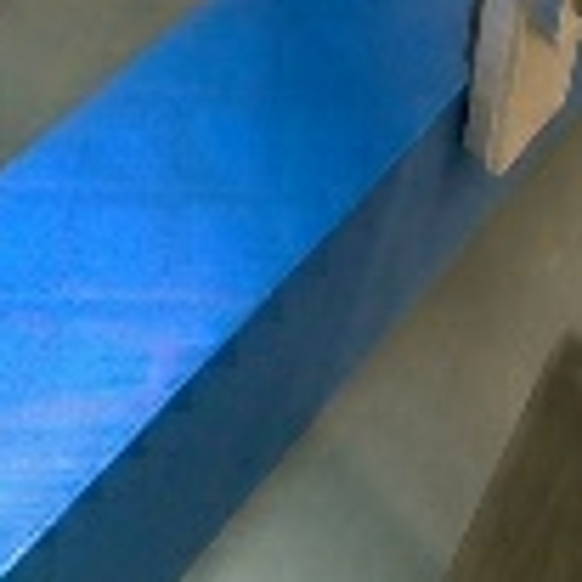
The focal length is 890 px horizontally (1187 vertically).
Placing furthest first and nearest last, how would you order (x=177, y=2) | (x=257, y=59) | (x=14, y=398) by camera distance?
(x=177, y=2), (x=257, y=59), (x=14, y=398)

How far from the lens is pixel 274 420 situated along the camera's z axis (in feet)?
0.459

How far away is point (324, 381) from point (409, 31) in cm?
4.9

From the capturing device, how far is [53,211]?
0.137 metres

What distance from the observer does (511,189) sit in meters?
0.165

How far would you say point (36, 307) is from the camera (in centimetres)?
13.0

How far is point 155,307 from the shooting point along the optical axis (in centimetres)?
13.0

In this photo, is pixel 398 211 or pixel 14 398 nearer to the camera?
pixel 14 398

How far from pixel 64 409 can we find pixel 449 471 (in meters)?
0.060

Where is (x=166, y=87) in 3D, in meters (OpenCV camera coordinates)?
(-0.021, -0.026, 0.149)

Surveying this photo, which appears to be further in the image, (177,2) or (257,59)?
(177,2)

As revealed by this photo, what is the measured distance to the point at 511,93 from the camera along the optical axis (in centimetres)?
13.9

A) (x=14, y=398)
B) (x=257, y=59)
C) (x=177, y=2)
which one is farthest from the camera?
(x=177, y=2)

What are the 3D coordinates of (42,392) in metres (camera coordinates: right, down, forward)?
(-0.034, 0.010, 0.124)

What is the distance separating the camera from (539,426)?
110 millimetres

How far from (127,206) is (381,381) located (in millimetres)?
47

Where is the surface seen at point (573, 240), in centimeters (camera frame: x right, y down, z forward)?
(5.2, -0.7, 16.0)

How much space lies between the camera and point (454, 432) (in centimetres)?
14.5

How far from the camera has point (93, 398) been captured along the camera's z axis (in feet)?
0.406

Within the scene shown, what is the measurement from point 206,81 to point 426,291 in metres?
0.047
